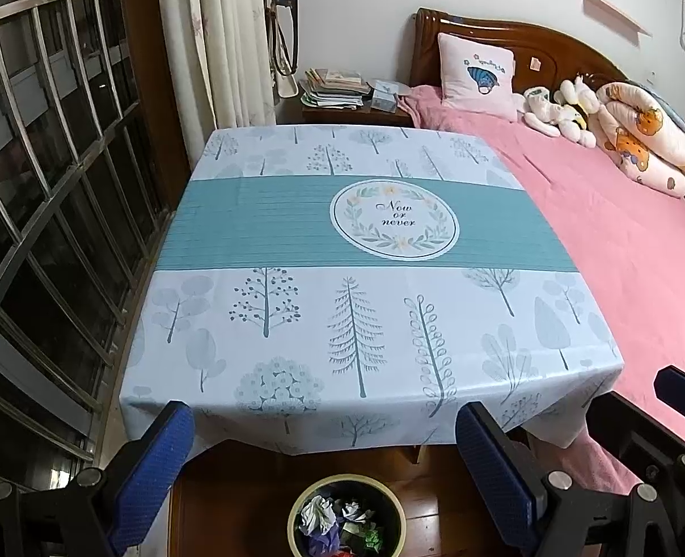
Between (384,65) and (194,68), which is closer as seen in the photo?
(194,68)

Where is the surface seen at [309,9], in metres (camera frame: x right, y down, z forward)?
(-0.122, -1.208, 1.217)

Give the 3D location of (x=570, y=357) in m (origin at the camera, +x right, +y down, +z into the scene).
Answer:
(0.299, 0.094, 0.378)

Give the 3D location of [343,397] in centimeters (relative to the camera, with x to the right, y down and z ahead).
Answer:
(0.2, 11.8, 33.2)

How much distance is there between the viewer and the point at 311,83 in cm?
132.8

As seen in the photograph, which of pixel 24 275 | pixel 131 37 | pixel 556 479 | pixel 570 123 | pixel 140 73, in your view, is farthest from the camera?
pixel 570 123

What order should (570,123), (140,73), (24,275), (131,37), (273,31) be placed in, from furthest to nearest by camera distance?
(570,123) → (273,31) → (140,73) → (131,37) → (24,275)

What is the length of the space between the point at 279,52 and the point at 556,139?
1.219 m

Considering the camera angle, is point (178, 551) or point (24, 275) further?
point (178, 551)

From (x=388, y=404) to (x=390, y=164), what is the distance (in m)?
0.463

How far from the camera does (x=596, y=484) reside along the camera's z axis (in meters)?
0.415

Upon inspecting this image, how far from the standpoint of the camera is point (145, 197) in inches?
34.03

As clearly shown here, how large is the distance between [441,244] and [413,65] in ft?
4.454

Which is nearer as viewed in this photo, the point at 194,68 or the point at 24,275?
the point at 24,275

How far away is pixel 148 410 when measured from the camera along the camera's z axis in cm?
31.7

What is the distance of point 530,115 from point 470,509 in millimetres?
1607

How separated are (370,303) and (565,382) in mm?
275

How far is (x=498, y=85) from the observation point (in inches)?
49.31

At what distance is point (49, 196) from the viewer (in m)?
0.444

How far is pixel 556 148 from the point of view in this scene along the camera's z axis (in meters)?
1.197

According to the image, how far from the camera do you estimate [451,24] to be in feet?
3.994

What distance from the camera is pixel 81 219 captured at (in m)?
0.556

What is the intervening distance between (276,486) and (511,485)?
0.912 meters
